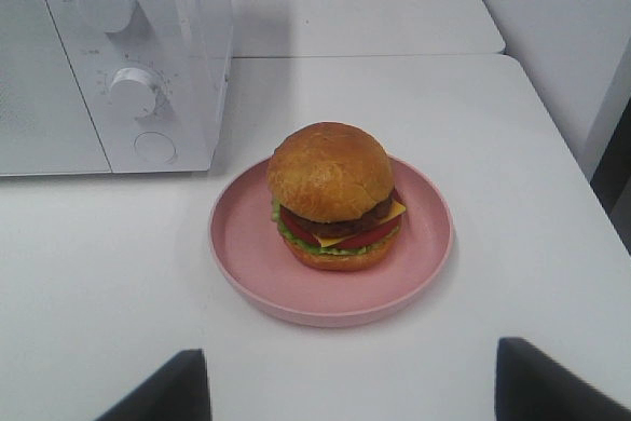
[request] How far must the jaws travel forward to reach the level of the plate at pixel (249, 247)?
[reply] I'd say 33.5 cm.
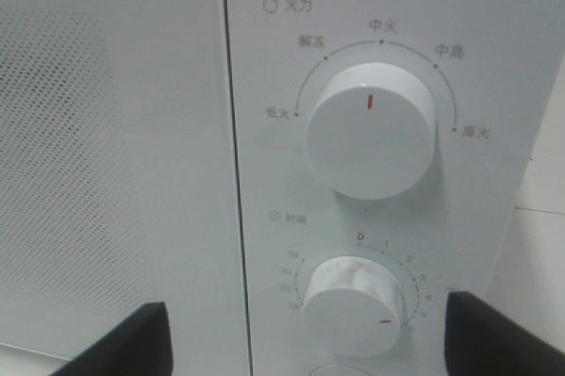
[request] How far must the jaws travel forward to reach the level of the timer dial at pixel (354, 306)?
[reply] I'd say 4.0 cm.
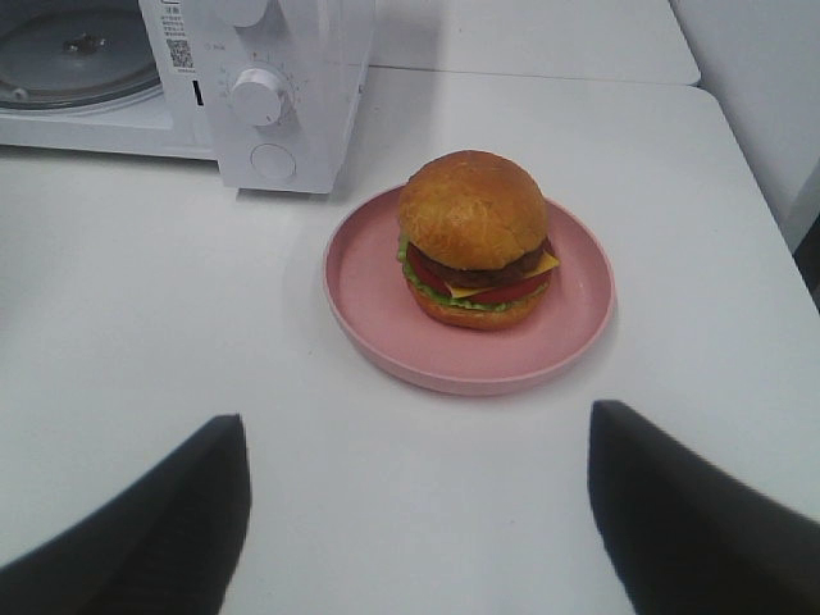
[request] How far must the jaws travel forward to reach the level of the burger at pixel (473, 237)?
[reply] I'd say 28.4 cm.
